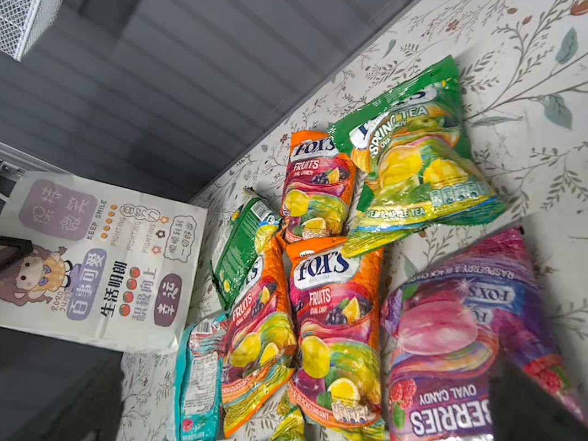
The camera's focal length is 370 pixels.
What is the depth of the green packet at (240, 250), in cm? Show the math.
Physical size: about 13.6 cm
Edges: (218, 296), (265, 201)
Size in pixels = sqrt((265 - 218)^2 + (296 - 201)^2) = 106 px
Depth = focal length * physical size / size in pixels = 370 * 13.6 / 106 = 47.5 cm
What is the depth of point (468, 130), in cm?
33.6
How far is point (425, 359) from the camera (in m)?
0.232
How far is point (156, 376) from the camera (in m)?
0.605
